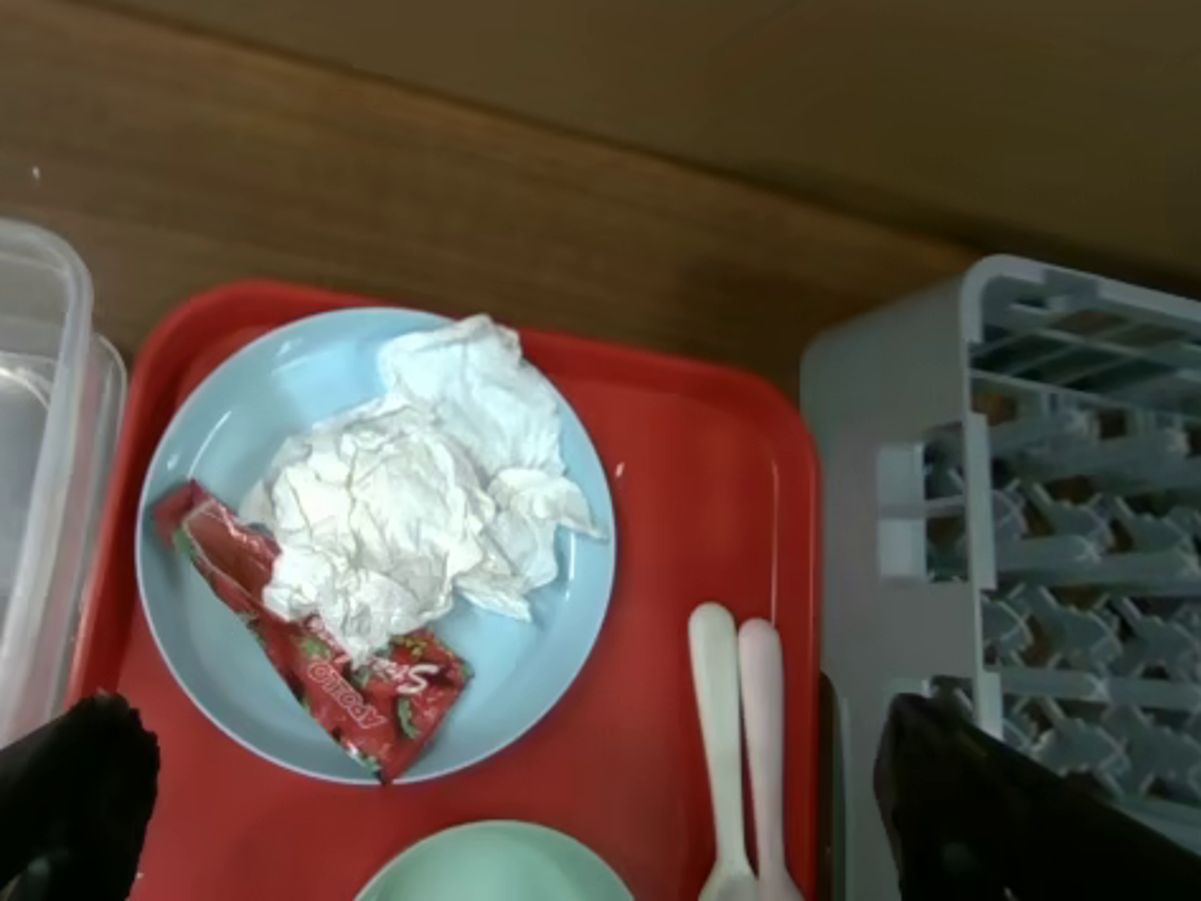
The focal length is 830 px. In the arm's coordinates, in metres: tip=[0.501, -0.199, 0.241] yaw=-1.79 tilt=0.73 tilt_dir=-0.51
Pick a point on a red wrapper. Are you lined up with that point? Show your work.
Red wrapper: pixel (369, 686)
Where the gripper would land if lowered straight down: (360, 674)
Offset right in the image: about 0.004 m
Offset up in the image: about -0.005 m
Image right, in the arm's axes = (cos(yaw), sin(yaw)) = (cos(-1.79), sin(-1.79)) = (-0.217, -0.976)
Image up, in the arm's axes = (-sin(yaw), cos(yaw)) = (0.976, -0.217)
Move = offset right * image right + offset up * image up = 0.004 * (-0.217, -0.976) + (-0.005) * (0.976, -0.217) = (-0.006, -0.003) m
New position = tip + move = (0.501, -0.199) + (-0.006, -0.003) = (0.495, -0.202) m
Distance to move = sqrt((-0.006)^2 + (-0.003)^2) = 0.007 m
Lined up (within 0.02 m)? 0.007 < 0.02, so yes
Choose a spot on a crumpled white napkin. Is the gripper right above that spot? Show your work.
Crumpled white napkin: pixel (389, 496)
Where the gripper would land if lowered straight down: (360, 674)
Offset right in the image: about 0.009 m
Offset up in the image: about 0.071 m
Image right, in the arm's axes = (cos(yaw), sin(yaw)) = (cos(-1.79), sin(-1.79)) = (-0.217, -0.976)
Image up, in the arm's axes = (-sin(yaw), cos(yaw)) = (0.976, -0.217)
Move = offset right * image right + offset up * image up = 0.009 * (-0.217, -0.976) + 0.071 * (0.976, -0.217) = (0.067, -0.024) m
New position = tip + move = (0.501, -0.199) + (0.067, -0.024) = (0.568, -0.223) m
Distance to move = sqrt(0.067^2 + (-0.024)^2) = 0.071 m
Lined up (within 0.02 m)? 0.071 >= 0.02, so no
